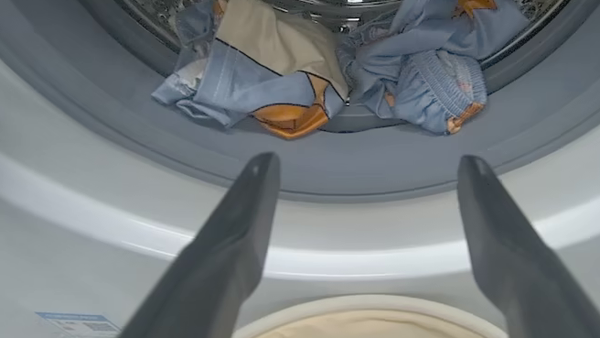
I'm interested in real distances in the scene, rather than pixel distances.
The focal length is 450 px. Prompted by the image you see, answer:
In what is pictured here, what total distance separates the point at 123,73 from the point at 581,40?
10.09 inches

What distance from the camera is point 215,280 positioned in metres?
0.079

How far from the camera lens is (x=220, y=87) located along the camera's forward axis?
28.5 cm

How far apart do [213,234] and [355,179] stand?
210 mm

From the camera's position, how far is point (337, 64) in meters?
0.322

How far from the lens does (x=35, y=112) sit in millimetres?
259

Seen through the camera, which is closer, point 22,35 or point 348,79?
point 22,35

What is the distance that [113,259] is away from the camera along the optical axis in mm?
352

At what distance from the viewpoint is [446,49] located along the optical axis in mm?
282

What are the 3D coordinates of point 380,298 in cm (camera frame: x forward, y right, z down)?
(36.5, 6.5, 10.4)

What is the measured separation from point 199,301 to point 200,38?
248mm

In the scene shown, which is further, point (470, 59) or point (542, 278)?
point (470, 59)

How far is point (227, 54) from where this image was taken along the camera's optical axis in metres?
0.288

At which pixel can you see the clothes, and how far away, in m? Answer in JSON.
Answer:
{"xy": [330, 64], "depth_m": 0.315}

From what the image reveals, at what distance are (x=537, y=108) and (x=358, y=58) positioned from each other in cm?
12.7

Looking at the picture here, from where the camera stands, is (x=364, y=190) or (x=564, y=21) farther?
(x=364, y=190)

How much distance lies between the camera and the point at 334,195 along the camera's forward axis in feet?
0.937

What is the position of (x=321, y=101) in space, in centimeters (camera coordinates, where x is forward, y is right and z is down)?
(31.0, 1.5, -4.7)
